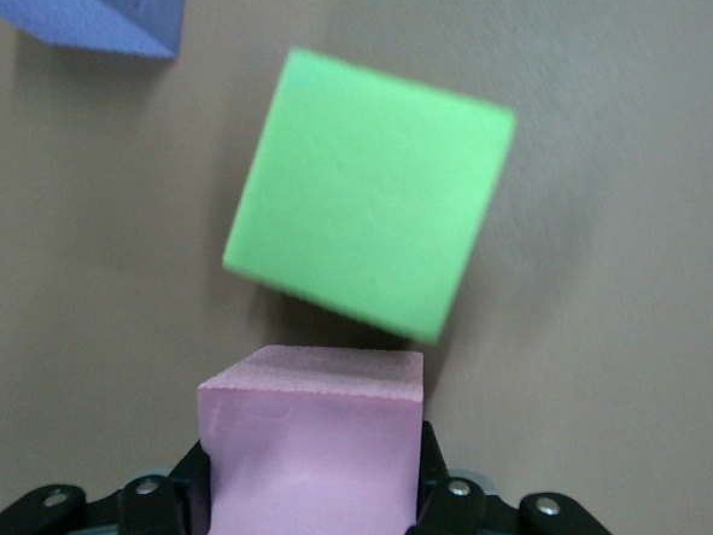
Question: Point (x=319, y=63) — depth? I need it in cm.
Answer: About 12.3 cm.

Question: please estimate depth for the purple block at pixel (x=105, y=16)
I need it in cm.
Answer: About 15.3 cm.

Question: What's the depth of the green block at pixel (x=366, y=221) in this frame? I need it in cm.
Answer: About 12.4 cm.

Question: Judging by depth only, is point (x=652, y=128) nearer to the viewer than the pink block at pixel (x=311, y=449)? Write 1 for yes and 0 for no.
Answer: 0

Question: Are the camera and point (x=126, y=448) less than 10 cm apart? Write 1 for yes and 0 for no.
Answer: 0

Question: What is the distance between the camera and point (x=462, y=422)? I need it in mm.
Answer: About 180 mm.

